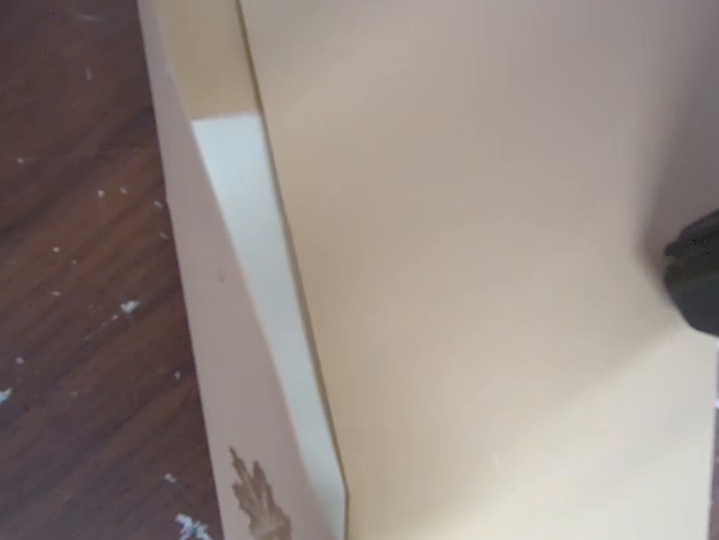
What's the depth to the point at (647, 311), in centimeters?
11.1 centimeters
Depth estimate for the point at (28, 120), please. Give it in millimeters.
95 millimeters
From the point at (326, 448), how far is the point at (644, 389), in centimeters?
7.1 centimeters
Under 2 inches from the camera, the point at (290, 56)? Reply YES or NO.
NO
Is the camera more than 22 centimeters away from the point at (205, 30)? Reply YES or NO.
NO
